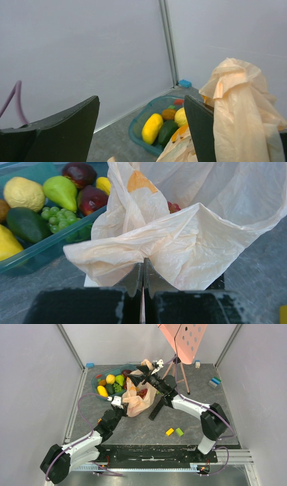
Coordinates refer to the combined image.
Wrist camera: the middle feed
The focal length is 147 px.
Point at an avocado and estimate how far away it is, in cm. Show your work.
Position in the image: (25, 224)
Endpoints: (18, 236), (38, 214)
Apparent span = sqrt((38 - 18)^2 + (236 - 214)^2) = 30 px
Real span ≈ 5.6 cm
Depth = focal length * real span / apparent span = 147 * 5.6 / 30 = 27.4 cm
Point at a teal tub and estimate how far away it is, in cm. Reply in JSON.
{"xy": [50, 242], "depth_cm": 22.5}
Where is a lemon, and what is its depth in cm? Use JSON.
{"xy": [24, 193], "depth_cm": 30.4}
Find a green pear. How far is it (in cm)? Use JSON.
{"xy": [60, 192], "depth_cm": 31.8}
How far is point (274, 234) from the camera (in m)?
0.418
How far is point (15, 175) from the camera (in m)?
0.330
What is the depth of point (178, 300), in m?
0.032
